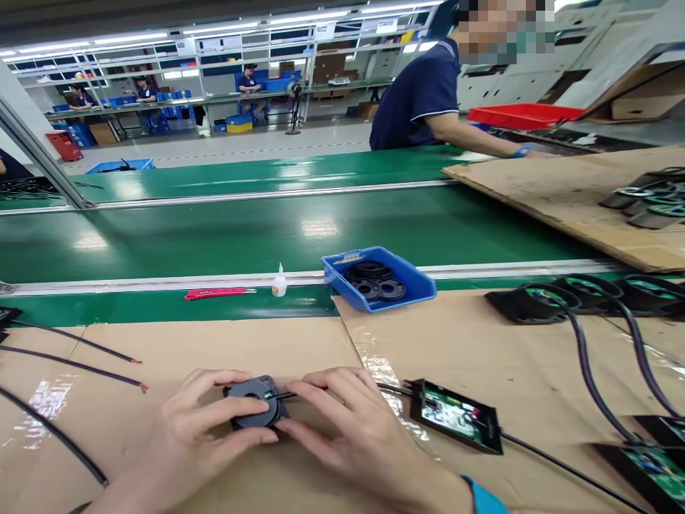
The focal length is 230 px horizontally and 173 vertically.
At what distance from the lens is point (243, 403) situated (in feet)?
0.601

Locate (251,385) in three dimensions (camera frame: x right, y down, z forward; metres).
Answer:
(-0.086, 0.179, 0.220)

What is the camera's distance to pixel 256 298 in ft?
1.280

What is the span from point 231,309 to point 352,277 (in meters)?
0.223

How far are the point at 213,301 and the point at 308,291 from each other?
0.174 metres

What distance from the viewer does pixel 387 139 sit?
1.243 metres

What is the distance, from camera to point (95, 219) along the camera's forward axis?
1.695 ft

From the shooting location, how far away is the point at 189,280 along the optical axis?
0.373 metres

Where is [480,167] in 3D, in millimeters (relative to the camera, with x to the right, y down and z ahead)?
(367, -355, 939)

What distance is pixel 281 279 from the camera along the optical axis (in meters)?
0.371

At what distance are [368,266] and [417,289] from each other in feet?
0.267

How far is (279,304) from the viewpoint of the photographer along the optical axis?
394mm

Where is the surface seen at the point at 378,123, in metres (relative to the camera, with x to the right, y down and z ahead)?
(0.143, -0.802, 1.218)

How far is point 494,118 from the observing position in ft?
5.875

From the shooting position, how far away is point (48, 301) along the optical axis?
240 millimetres
